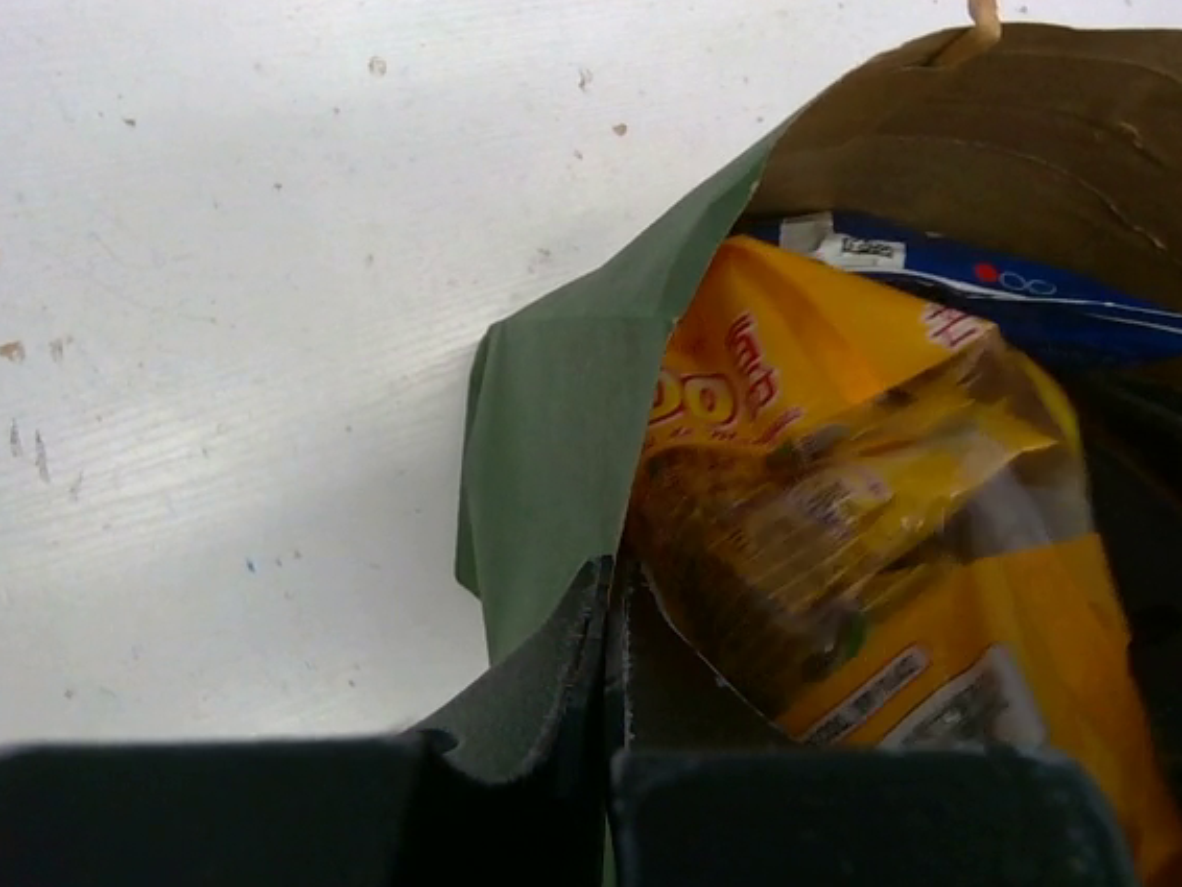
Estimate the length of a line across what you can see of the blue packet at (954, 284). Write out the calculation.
Actual size ≈ 8.7 cm
Edges: (761, 221), (1176, 356)
Size in the image = √((1176 - 761)² + (356 - 221)²) = 436 px
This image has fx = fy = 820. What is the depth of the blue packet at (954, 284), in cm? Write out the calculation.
Depth = focal length · actual size / size in the image = 820 · 8.7 / 436 = 16.4 cm
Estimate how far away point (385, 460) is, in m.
0.343
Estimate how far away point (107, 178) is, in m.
0.314
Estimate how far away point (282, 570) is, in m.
0.331
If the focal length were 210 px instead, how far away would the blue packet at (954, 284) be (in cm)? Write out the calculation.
Depth = focal length · actual size / size in the image = 210 · 8.7 / 436 = 4.2 cm
